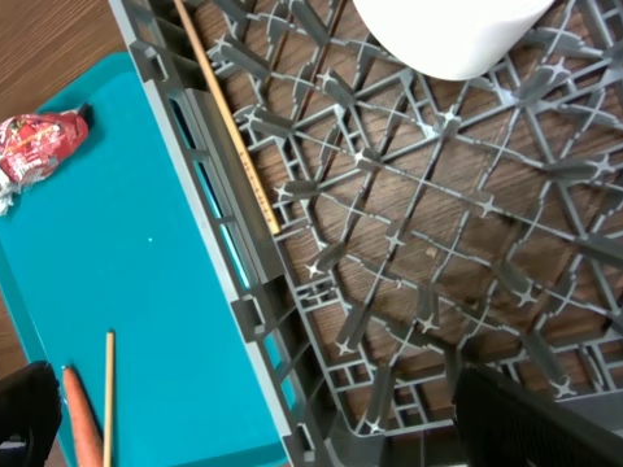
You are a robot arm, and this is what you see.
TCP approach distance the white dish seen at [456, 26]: 17.0 centimetres
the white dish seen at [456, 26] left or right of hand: right
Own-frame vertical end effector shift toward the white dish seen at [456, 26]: up
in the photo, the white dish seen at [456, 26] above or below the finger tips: above
